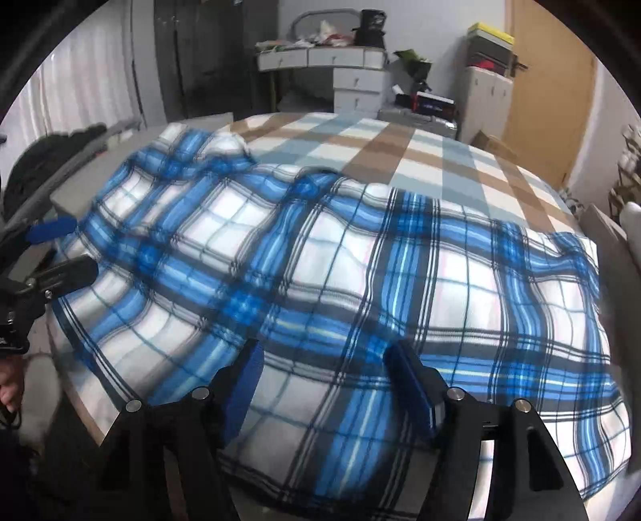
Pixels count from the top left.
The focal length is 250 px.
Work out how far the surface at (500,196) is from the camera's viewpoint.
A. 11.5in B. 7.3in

A

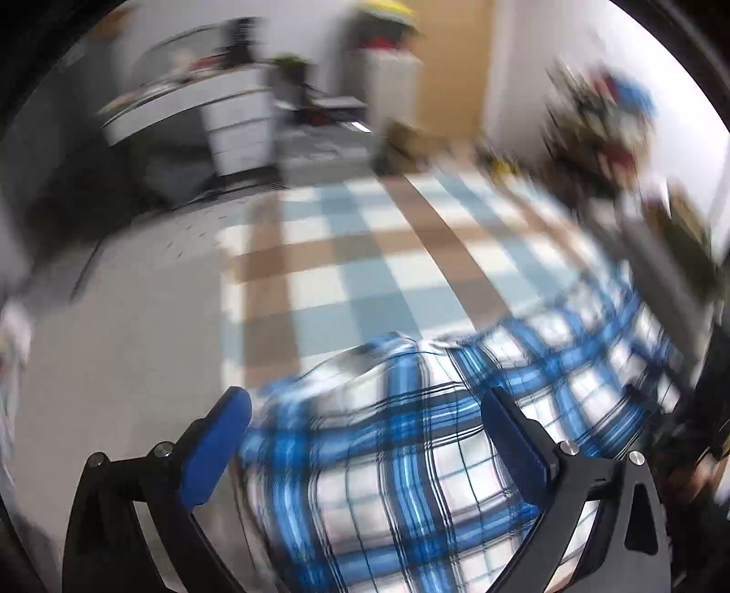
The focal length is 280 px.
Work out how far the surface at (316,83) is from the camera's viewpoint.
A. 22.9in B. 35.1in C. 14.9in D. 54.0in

D

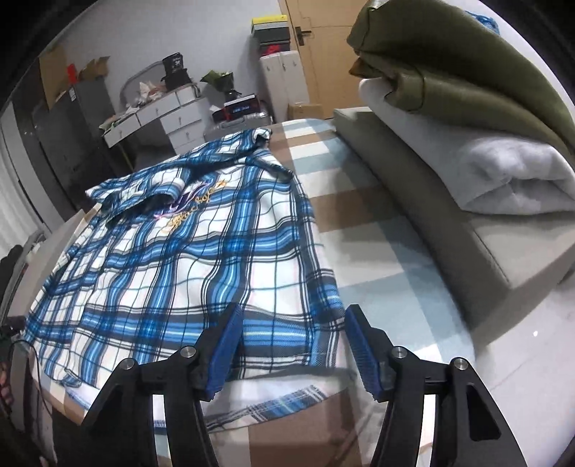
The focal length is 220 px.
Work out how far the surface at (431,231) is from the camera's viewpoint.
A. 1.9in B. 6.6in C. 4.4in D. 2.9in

B

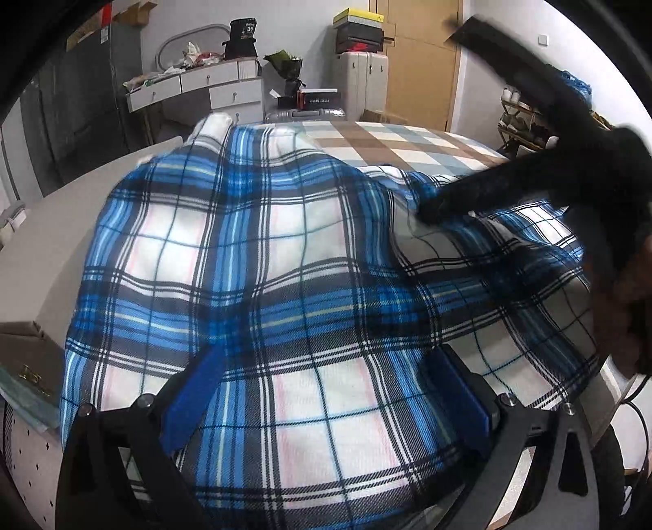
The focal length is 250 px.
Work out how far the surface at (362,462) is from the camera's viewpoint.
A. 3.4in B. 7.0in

A

